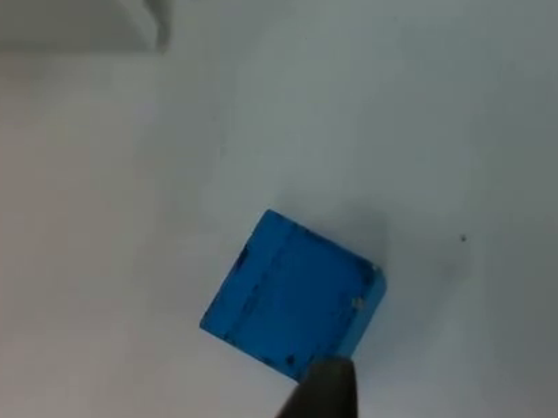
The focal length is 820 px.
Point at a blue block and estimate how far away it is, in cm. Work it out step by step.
Pixel: (299, 297)
Edges: (263, 361), (329, 242)
Size in pixels = sqrt((329 - 263)^2 + (361 - 242)^2) = 136 px
True size ≈ 4.7 cm
Distance from the camera = focal length * true size / size in pixels = 820 * 4.7 / 136 = 28.3 cm
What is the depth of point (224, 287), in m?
0.297
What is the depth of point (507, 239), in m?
0.345
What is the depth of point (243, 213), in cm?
35.4
